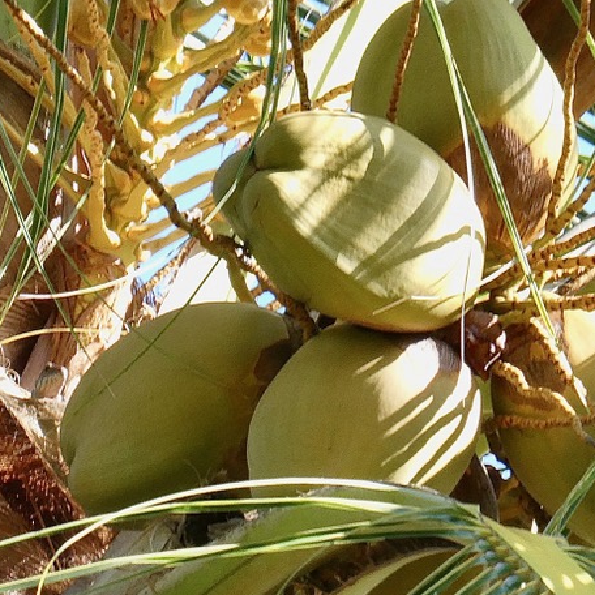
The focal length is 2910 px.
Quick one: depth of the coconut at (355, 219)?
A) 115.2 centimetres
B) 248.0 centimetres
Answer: B) 248.0 centimetres
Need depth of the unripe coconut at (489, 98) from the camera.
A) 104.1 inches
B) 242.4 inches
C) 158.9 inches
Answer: A) 104.1 inches
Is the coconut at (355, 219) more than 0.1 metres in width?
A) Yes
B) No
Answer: A) Yes
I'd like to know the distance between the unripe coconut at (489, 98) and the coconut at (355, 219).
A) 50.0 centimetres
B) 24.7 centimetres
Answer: B) 24.7 centimetres
